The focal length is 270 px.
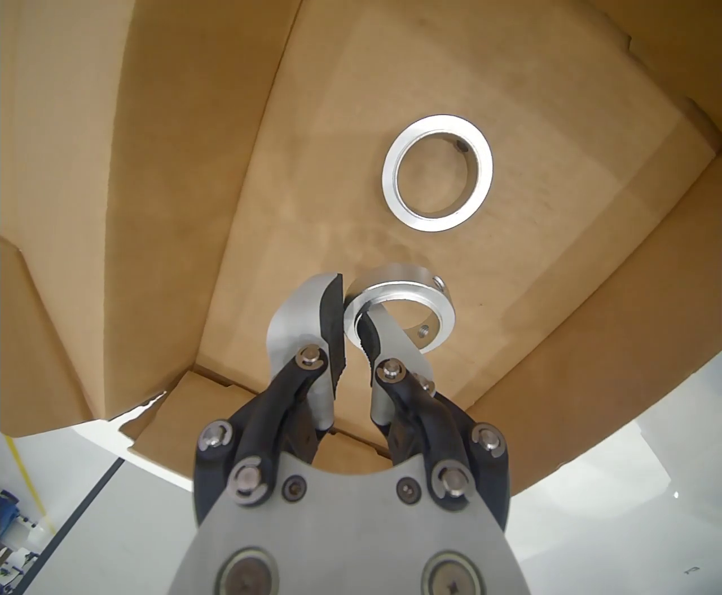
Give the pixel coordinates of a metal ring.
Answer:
(404,280)

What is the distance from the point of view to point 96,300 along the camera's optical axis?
12.1 cm

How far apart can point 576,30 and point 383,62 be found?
8.1cm

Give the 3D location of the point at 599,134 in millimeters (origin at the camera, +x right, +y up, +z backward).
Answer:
(113, 76, -113)

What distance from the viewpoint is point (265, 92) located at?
0.122 meters

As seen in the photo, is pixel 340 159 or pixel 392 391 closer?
pixel 392 391

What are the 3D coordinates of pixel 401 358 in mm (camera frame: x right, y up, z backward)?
(17, -20, -94)

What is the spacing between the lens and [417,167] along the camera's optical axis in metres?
0.130

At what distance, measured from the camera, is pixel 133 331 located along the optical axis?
144 mm

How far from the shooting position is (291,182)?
0.142m

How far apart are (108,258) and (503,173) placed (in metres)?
0.181

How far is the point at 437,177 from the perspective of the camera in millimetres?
131

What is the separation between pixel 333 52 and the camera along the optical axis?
11.4 centimetres

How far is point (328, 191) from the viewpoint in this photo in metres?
0.142

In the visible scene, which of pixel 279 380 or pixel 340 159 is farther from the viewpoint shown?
pixel 340 159

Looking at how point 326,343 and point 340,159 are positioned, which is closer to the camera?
point 326,343

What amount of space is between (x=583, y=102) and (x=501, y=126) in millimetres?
36

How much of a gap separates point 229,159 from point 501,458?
16.0cm
